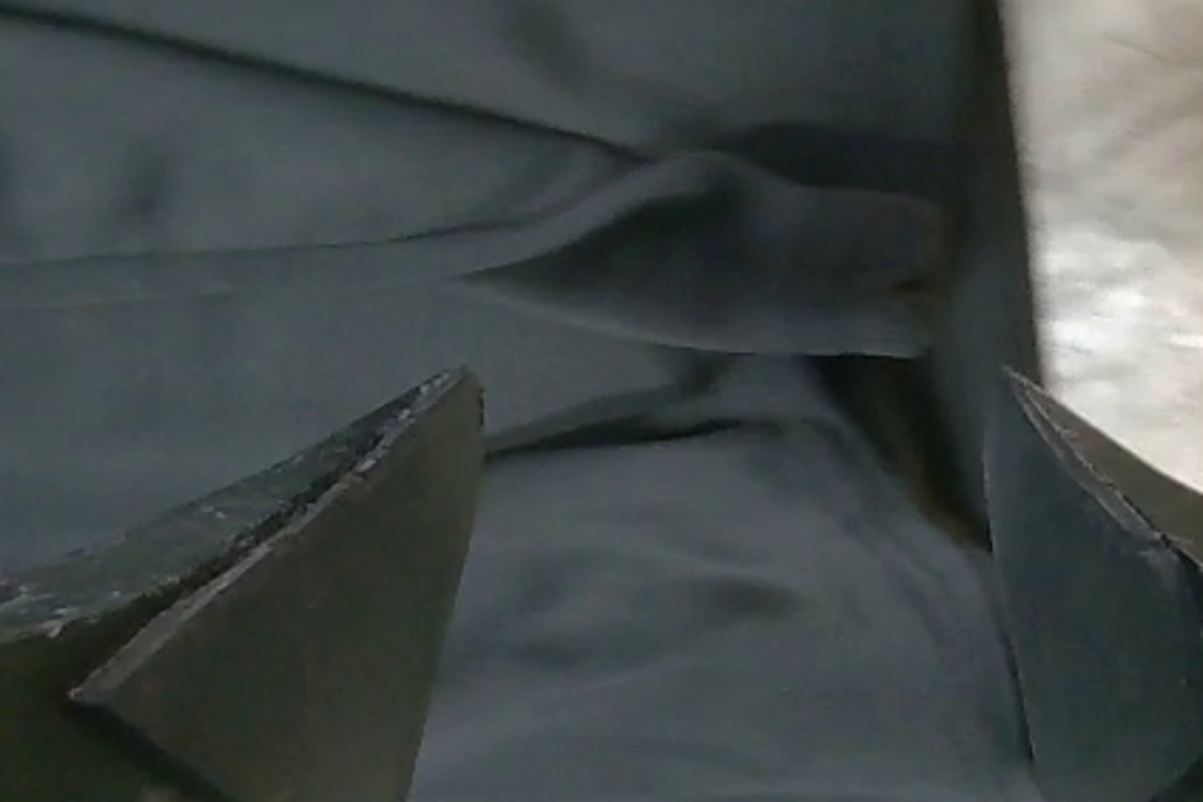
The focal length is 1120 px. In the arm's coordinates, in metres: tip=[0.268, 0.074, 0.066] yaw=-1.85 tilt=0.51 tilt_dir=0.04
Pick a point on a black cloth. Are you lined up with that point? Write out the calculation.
Black cloth: at (652, 154)
Going straight down, the gripper lands at: (796, 243)
Offset right in the image ≈ -0.026 m
Offset up in the image ≈ 0.015 m
Image right, in the arm's axes = (cos(yaw), sin(yaw)) = (cos(-1.85), sin(-1.85)) = (-0.276, -0.961)
Image up, in the arm's axes = (-sin(yaw), cos(yaw)) = (0.961, -0.276)
Move = offset right × image right + offset up × image up = -0.026 × (-0.276, -0.961) + 0.015 × (0.961, -0.276) = (0.022, 0.021) m
New position = tip + move = (0.268, 0.074) + (0.022, 0.021) = (0.290, 0.095) m
Distance to move = √(0.022² + 0.021²) = 0.030 m
Lined up (within 0.02 m)? 0.030 ≥ 0.02, so no
